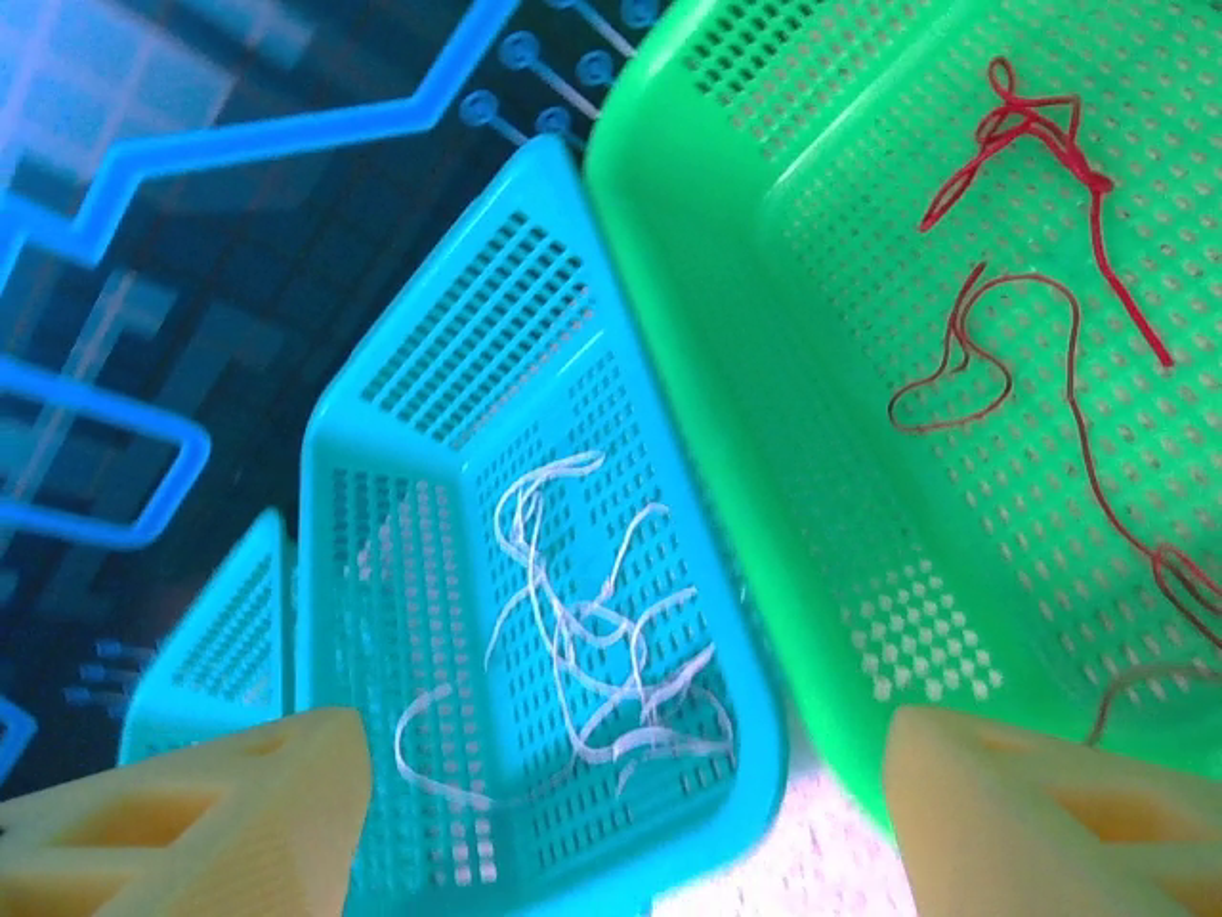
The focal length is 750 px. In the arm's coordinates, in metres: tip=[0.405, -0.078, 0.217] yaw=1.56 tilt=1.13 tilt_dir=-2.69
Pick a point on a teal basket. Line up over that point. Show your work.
Teal basket: at (503, 367)
Spot straight below the gripper: (1088, 806)
Gap right in the image ≈ -0.258 m
Gap up in the image ≈ 0.266 m
Image right, in the arm's axes = (cos(yaw), sin(yaw)) = (cos(1.56), sin(1.56)) = (0.011, 1.000)
Image up, in the arm's axes = (-sin(yaw), cos(yaw)) = (-1.000, 0.011)
Move = gap right × image right + gap up × image up = -0.258 × (0.011, 1.000) + 0.266 × (-1.000, 0.011) = (-0.269, -0.255) m
New position = tip + move = (0.405, -0.078) + (-0.269, -0.255) = (0.136, -0.333) m
Length of the move = √((-0.269)² + (-0.255)²) = 0.371 m
Lined up to begin with (within 0.02 m)? 0.371 ≥ 0.02, so no
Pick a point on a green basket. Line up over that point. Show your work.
Green basket: at (778, 138)
Spot straight below the gripper: (1088, 806)
Gap right in the image ≈ -0.051 m
Gap up in the image ≈ 0.311 m
Image right, in the arm's axes = (cos(yaw), sin(yaw)) = (cos(1.56), sin(1.56)) = (0.011, 1.000)
Image up, in the arm's axes = (-sin(yaw), cos(yaw)) = (-1.000, 0.011)
Move = gap right × image right + gap up × image up = -0.051 × (0.011, 1.000) + 0.311 × (-1.000, 0.011) = (-0.312, -0.048) m
New position = tip + move = (0.405, -0.078) + (-0.312, -0.048) = (0.093, -0.126) m
Length of the move = √((-0.312)² + (-0.048)²) = 0.316 m
Lined up to begin with (within 0.02 m)? 0.316 ≥ 0.02, so no
